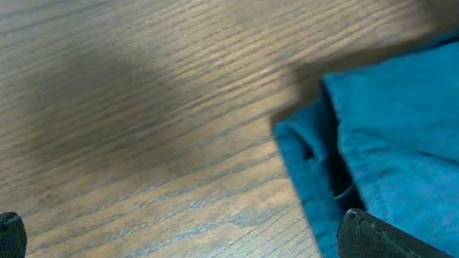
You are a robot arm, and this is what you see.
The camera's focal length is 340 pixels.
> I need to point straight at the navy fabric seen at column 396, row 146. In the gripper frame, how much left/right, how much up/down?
right: 14.6 cm; down: 4.9 cm
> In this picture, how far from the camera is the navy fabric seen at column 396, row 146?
approx. 22.6 cm
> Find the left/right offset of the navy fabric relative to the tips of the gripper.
right: 14.6 cm
